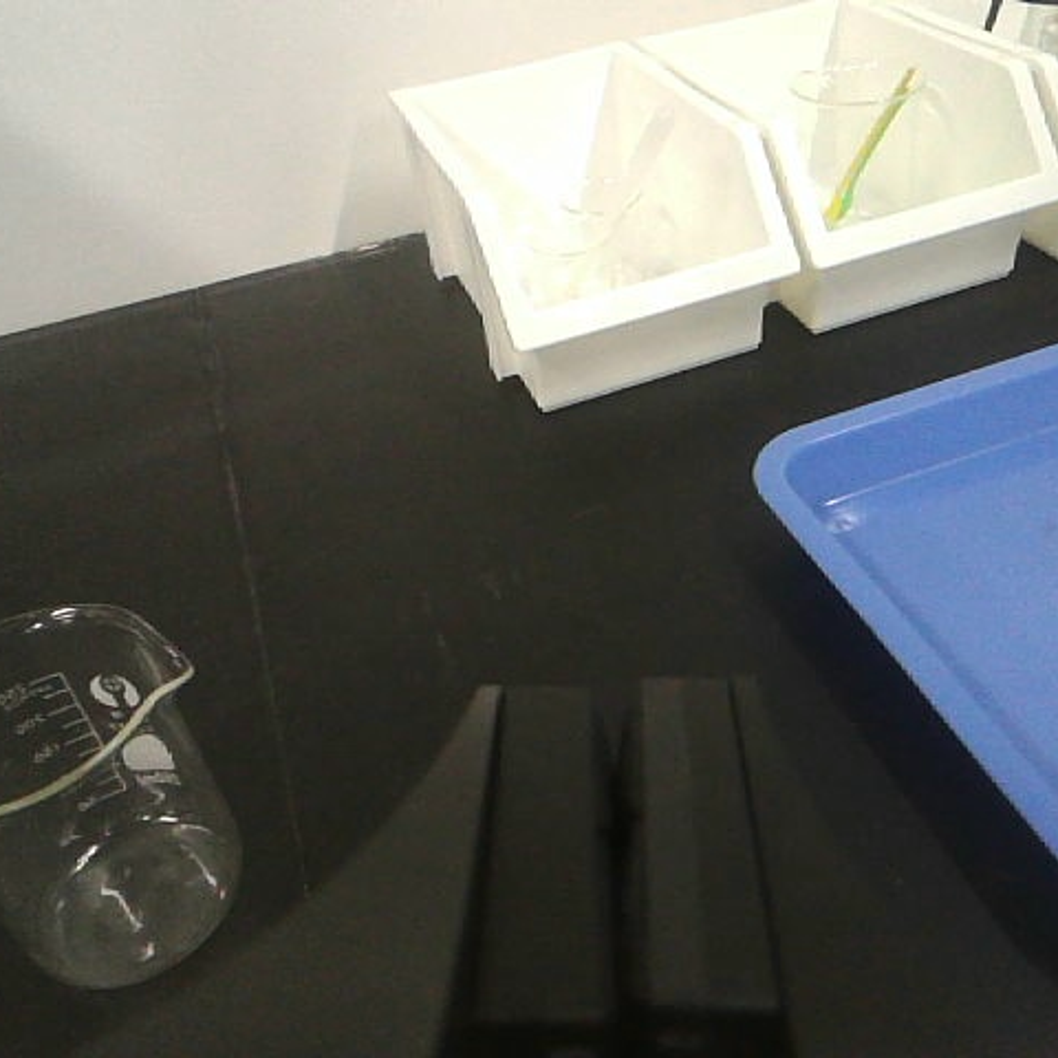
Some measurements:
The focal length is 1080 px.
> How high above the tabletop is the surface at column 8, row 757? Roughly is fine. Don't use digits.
Five centimetres
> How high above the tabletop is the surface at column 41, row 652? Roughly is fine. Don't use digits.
Eight centimetres
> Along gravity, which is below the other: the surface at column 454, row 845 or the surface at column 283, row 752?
The surface at column 283, row 752
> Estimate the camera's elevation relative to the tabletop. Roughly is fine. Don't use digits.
Thirty-two centimetres
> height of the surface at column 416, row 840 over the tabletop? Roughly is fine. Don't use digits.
Twenty-five centimetres
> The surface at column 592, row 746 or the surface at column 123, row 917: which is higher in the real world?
The surface at column 592, row 746
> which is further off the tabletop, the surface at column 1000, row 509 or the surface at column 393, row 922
The surface at column 393, row 922
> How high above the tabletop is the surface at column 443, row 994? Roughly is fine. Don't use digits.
Twenty-six centimetres
